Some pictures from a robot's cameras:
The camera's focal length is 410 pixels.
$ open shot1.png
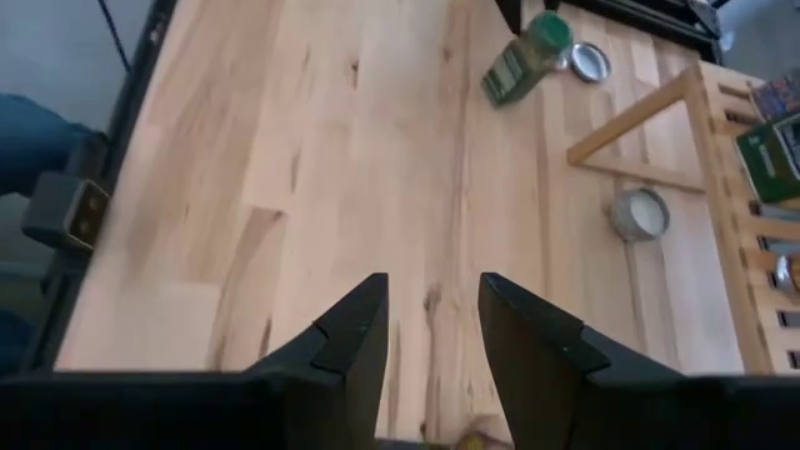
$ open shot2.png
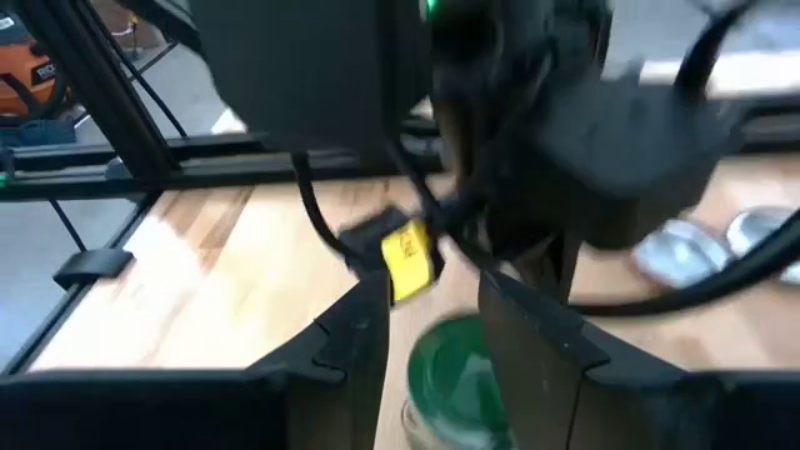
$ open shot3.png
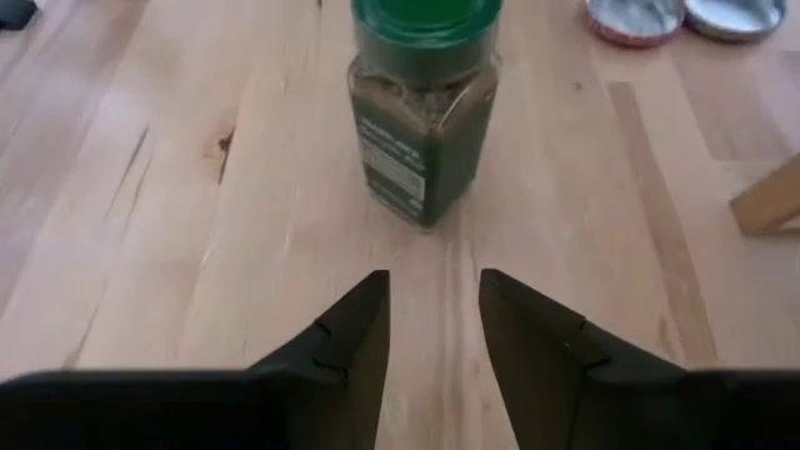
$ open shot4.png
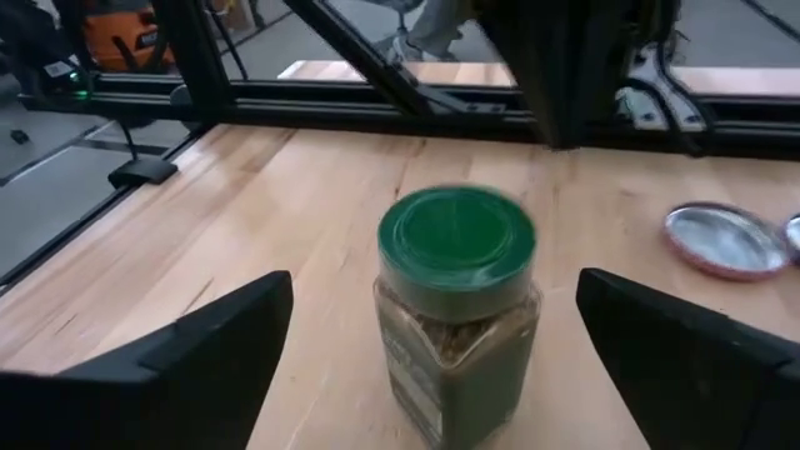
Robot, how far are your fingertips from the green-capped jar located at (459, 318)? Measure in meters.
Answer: 0.009 metres
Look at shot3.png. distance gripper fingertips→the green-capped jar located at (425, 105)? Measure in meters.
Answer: 0.059 metres
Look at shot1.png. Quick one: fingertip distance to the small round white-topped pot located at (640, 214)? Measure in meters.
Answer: 0.434 metres
